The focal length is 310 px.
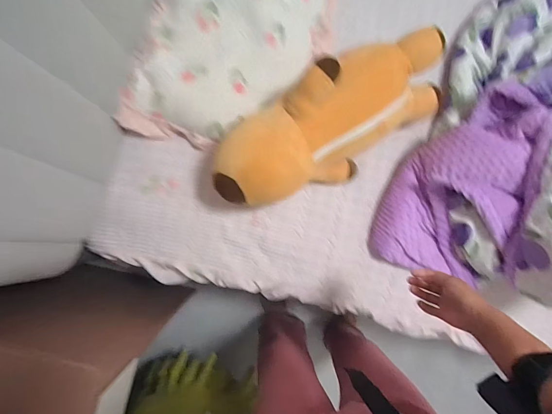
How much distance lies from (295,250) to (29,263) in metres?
0.58

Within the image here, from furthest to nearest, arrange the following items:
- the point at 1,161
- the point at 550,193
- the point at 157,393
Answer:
the point at 157,393
the point at 550,193
the point at 1,161

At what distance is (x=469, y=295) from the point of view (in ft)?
1.53

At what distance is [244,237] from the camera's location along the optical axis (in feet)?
2.72

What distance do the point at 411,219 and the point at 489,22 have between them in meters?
0.62

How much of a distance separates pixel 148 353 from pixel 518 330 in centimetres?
121.2

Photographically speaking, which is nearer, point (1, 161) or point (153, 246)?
point (1, 161)

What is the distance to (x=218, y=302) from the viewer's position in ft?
4.56

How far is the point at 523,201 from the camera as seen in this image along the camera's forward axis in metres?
0.69

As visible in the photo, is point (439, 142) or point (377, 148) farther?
point (377, 148)

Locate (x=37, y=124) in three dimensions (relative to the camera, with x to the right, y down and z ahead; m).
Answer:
(-0.437, -0.152, 0.570)

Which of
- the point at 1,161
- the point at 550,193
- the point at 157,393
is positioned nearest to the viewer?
the point at 1,161

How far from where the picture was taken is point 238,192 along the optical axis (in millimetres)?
683

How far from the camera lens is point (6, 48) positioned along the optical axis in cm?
49.5

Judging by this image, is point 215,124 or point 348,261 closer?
point 215,124

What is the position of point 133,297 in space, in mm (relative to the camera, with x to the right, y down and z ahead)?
(-404, 256, 883)

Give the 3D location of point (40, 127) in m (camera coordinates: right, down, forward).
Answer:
(-0.438, -0.147, 0.576)

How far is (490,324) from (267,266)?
51.6 centimetres

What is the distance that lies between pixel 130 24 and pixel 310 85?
18.38 inches

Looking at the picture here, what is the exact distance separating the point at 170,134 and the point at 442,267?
2.615 ft

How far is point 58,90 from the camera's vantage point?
596mm

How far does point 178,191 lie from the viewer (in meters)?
0.81

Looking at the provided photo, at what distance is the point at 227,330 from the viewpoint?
1386 mm
